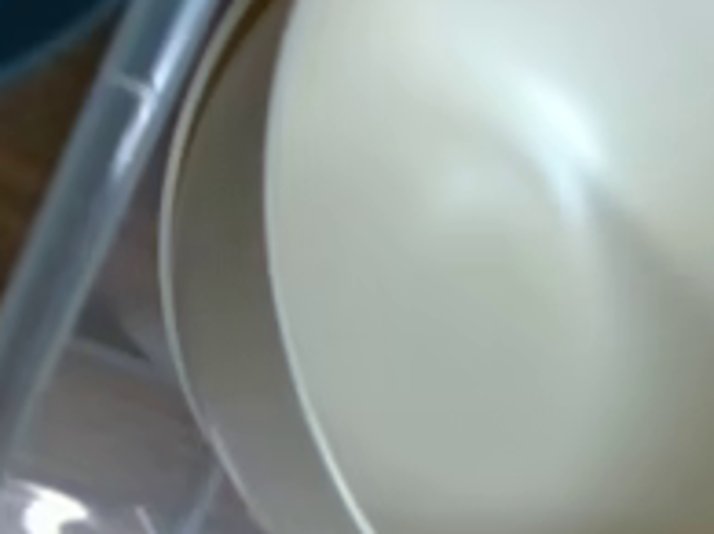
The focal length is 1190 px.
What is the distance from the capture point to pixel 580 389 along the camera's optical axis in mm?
296

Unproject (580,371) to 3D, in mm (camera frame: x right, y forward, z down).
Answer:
(55, 296, 26)

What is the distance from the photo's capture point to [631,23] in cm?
27.2

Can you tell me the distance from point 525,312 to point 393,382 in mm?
38

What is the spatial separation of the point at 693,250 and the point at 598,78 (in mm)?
47

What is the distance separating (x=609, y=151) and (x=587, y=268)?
2.9cm

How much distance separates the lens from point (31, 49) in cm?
22.4

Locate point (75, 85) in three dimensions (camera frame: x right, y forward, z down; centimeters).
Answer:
(-6.8, 28.8, -4.3)

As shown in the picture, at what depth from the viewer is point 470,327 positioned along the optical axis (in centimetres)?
29.3

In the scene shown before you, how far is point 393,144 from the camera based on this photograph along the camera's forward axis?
11.01 inches

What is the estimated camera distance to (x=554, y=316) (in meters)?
0.30

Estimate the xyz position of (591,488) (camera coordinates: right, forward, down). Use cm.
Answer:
(5.6, 28.5, 5.4)

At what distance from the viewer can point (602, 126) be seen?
0.29 meters

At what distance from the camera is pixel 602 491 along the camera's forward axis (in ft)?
0.93

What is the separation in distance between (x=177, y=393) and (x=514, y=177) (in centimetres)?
10.3

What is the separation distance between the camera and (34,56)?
223mm

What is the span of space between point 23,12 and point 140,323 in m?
0.09
